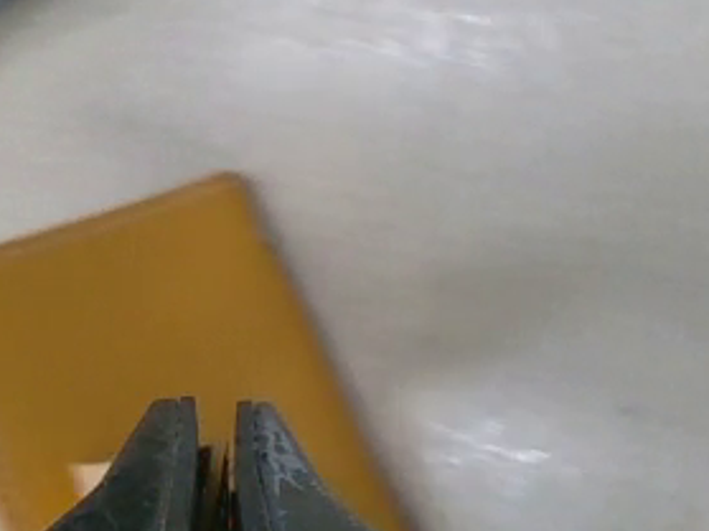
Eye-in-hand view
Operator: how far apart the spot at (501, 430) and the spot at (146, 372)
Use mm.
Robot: 71 millimeters.
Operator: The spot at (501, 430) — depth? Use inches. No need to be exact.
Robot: 9 inches.
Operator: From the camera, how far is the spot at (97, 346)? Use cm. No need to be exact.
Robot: 20 centimeters.
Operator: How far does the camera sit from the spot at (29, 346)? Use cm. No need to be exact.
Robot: 19 centimeters.
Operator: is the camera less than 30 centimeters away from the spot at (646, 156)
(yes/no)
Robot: Yes.
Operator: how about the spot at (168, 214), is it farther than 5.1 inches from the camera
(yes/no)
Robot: Yes.
